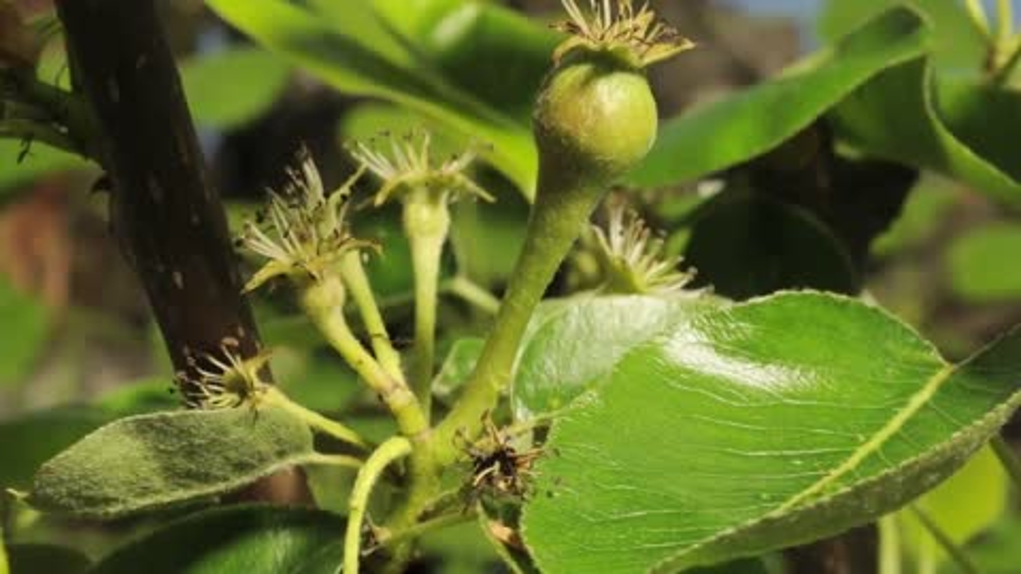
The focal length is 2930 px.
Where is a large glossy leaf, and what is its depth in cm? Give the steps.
Location: (779, 103)
Opposite edges: (630, 181), (924, 26)
Apparent span = √((924 − 630)² + (181 − 26)²) = 332 px
Real span ≈ 4.1 cm
Depth = focal length × real span / apparent span = 2930 × 4.1 / 332 = 36.2 cm
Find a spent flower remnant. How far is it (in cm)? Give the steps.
Location: (303, 228)
Opposite edges: (252, 290), (358, 171)
Apparent span = √((358 − 252)² + (290 − 171)²) = 159 px
Real span ≈ 1.7 cm
Depth = focal length × real span / apparent span = 2930 × 1.7 / 159 = 31.3 cm
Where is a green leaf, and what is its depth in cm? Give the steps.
Location: (169, 460)
Opposite edges: (32, 490), (311, 432)
Apparent span = √((311 − 32)² + (490 − 432)²) = 285 px
Real span ≈ 2.7 cm
Depth = focal length × real span / apparent span = 2930 × 2.7 / 285 = 27.8 cm
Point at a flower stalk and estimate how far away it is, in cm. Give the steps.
Location: (420, 226)
Opposite edges: (413, 132), (430, 409)
Apparent span = √((430 − 413)² + (409 − 132)²) = 278 px
Real span ≈ 3.0 cm
Depth = focal length × real span / apparent span = 2930 × 3.0 / 278 = 31.6 cm
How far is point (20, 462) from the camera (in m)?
0.386
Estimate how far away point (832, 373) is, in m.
0.301
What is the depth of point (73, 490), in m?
0.281
